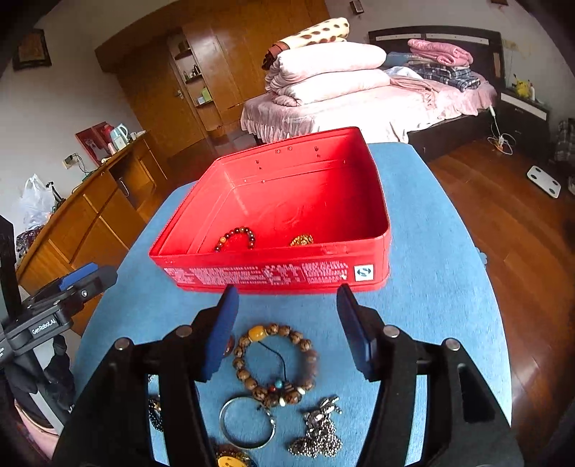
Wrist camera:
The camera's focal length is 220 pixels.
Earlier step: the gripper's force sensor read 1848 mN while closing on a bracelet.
Operator: If you measured from the camera, would point column 148, row 327 or point column 145, row 169 be closer?
Robot: point column 148, row 327
Operator: What's the distance to the red tin box at column 272, row 272 from the camera position, in cm?
Robot: 18.5 centimeters
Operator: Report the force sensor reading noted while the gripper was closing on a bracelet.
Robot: The force sensor read 1848 mN.
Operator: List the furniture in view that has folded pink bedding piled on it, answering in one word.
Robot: Bed
Operator: how far away is point column 336, row 124 from the camera in this shot
Give it in cm.
Robot: 83.0 centimeters
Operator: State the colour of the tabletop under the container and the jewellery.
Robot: The tabletop is blue.
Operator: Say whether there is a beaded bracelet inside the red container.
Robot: Yes, there is.
Operator: distance from point column 327, row 138 to the red tin box at column 272, row 272, in cm?
Robot: 23.0 centimeters
